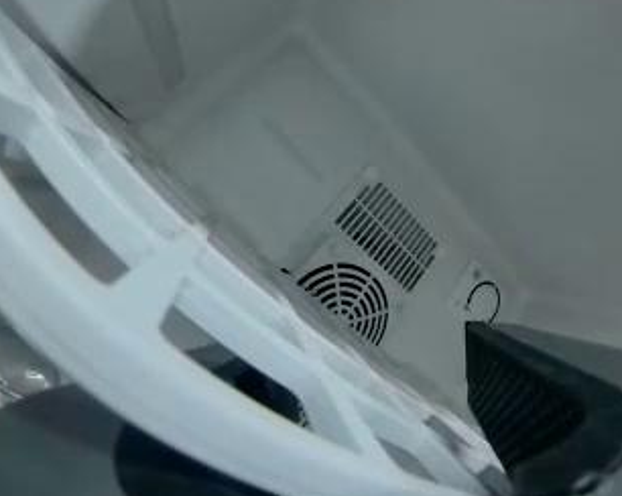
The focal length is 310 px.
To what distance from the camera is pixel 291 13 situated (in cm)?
15.7

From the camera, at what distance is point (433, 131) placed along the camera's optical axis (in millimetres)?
183

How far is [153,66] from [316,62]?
11.9 centimetres

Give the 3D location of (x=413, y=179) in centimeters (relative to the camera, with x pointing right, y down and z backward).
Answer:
(7.9, -5.1, -22.4)

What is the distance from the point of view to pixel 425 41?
0.406 ft

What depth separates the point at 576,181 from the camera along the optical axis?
0.420 feet

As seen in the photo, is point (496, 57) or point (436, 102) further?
point (436, 102)

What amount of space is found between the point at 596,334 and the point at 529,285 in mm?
79

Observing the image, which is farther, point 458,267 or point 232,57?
point 458,267

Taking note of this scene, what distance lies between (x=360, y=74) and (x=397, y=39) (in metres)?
0.051

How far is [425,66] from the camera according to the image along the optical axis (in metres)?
0.139

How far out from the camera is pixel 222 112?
183 millimetres

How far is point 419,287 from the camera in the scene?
0.786 feet

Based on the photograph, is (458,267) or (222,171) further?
(458,267)

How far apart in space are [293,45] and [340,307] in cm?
18.3

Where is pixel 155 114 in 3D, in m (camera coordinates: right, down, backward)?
(-0.091, -0.070, -0.159)

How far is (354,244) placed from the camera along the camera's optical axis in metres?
0.219
